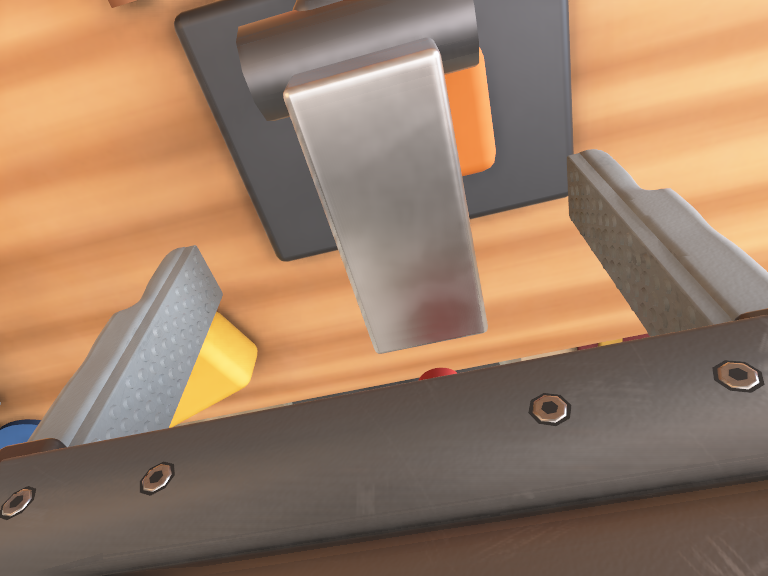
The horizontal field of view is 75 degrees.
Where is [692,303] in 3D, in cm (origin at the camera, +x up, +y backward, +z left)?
(-0.3, -8.4, -5.2)

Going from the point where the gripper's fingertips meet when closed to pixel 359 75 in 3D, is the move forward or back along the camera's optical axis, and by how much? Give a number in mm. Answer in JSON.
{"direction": "back", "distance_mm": 43}

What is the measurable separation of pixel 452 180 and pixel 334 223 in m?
0.032

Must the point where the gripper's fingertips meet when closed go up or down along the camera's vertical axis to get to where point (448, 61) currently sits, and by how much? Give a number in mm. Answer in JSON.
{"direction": "up", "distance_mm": 38}

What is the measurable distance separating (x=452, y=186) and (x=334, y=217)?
0.031 m

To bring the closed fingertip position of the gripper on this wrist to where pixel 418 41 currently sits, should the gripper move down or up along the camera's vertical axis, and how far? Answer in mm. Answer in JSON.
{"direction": "up", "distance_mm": 39}

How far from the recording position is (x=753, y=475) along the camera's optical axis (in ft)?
0.161

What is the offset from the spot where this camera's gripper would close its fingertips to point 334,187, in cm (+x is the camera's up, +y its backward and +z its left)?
(0.7, 2.8, 1.1)

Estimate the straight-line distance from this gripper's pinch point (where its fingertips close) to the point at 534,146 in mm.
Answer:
150

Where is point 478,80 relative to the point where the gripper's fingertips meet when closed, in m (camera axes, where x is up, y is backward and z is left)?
(0.073, -0.067, -0.042)

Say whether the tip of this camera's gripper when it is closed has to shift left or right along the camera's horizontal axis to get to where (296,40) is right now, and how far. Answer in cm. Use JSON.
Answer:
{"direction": "left", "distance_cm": 2.0}

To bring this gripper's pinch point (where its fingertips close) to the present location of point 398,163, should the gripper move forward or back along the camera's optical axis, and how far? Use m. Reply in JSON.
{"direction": "back", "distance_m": 0.032}

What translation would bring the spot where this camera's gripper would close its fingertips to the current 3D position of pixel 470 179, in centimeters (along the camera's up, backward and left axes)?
(4.2, -12.3, -4.8)

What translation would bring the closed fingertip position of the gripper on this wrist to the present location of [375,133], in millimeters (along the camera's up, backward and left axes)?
(18, 36, 1)

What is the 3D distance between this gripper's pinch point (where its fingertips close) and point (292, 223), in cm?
14.7

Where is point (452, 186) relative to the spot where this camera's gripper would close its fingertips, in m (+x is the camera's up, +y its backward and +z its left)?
(0.008, 0.028, -0.018)

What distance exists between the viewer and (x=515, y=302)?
0.341 m

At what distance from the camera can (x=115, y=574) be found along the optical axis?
0.058m

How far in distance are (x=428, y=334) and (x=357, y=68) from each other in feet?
0.255

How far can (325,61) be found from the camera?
11.9cm
